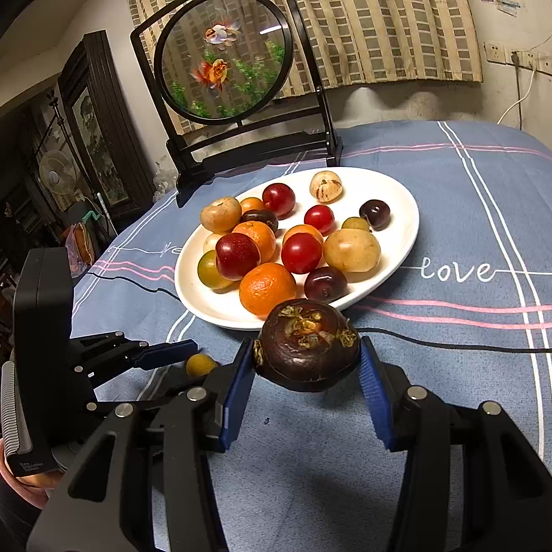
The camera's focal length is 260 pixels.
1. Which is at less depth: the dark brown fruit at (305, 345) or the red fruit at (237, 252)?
That would be the dark brown fruit.
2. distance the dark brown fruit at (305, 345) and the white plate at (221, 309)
Around 14.4 cm.
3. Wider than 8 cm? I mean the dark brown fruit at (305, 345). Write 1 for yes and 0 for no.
0
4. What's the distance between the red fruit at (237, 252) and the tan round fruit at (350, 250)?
About 8.8 cm apart.
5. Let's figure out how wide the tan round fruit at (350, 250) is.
Probably around 4.4 cm.
